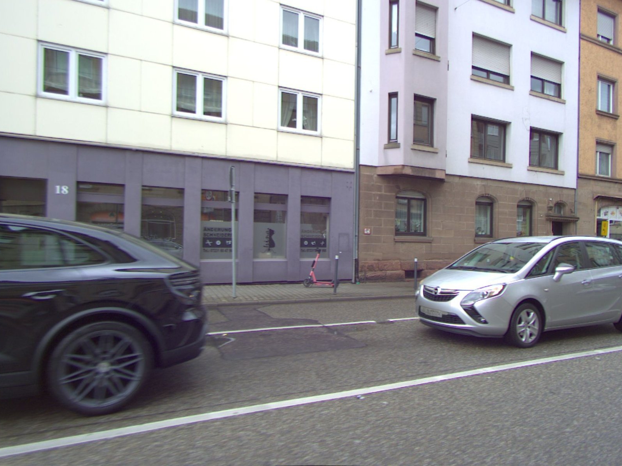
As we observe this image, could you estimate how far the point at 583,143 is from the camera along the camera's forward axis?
1891 cm

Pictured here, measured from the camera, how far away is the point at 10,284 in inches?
115

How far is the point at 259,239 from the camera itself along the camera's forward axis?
12.2 meters

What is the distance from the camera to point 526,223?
57.7 ft

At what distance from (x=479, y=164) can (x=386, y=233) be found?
545 cm

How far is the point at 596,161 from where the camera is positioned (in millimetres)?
20109

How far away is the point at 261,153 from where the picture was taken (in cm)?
1209

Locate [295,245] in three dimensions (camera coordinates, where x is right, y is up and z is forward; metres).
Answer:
(-0.50, -0.39, 12.55)

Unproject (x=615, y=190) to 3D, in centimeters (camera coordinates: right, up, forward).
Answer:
(1629, 218, 2005)

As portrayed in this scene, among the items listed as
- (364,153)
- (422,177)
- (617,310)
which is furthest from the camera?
(422,177)

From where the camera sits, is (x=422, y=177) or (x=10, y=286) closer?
(x=10, y=286)

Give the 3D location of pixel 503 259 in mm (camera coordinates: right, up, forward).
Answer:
(3863, -502, 7567)

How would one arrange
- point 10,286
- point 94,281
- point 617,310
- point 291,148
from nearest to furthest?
point 10,286 → point 94,281 → point 617,310 → point 291,148

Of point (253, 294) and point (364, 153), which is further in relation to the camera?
point (364, 153)

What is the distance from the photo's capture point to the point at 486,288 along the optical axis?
5.46 meters

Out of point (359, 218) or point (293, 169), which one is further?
point (359, 218)

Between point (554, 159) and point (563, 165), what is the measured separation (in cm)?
51

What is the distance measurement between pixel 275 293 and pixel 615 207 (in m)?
20.4

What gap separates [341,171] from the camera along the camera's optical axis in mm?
13182

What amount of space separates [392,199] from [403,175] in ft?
3.27

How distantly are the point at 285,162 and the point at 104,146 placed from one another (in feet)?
16.8

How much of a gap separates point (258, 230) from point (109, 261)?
28.8ft

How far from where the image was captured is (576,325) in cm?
678
